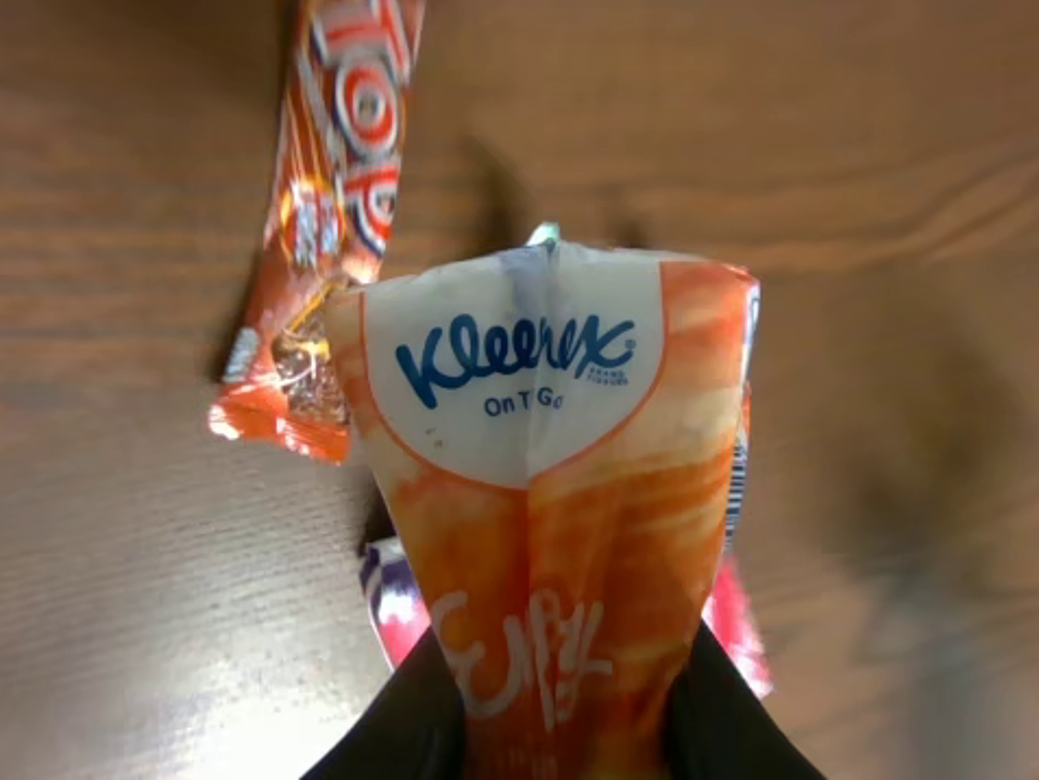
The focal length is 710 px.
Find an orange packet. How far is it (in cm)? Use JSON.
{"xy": [277, 406], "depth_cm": 23.2}
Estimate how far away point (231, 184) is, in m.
0.24
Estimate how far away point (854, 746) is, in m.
0.41
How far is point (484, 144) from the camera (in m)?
0.28
